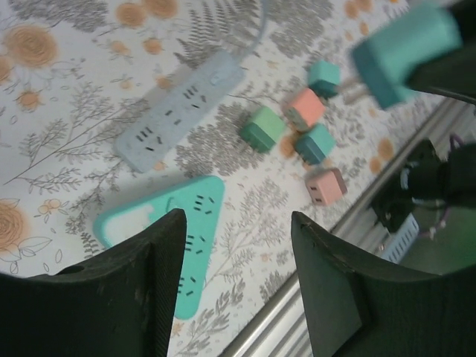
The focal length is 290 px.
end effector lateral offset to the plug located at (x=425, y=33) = Right by 9.1 centimeters
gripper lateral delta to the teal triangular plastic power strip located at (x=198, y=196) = Left by 4.0 centimeters
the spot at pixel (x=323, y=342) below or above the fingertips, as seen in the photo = Below
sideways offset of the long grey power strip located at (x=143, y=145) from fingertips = Left by 9.5 centimeters
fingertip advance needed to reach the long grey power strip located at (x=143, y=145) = 13.0 centimeters
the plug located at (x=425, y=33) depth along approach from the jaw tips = 6.5 centimeters
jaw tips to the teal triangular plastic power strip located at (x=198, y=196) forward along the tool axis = 10.0 centimeters
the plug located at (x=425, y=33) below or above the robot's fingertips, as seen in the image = Above
